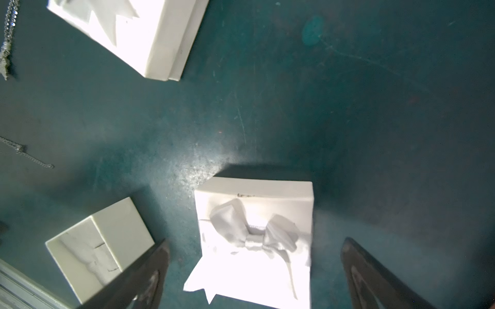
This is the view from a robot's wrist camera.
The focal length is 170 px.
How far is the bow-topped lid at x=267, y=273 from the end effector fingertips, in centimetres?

The gap between the jaw tips and the bow-topped lid at x=267, y=273 is about 2.7 centimetres.

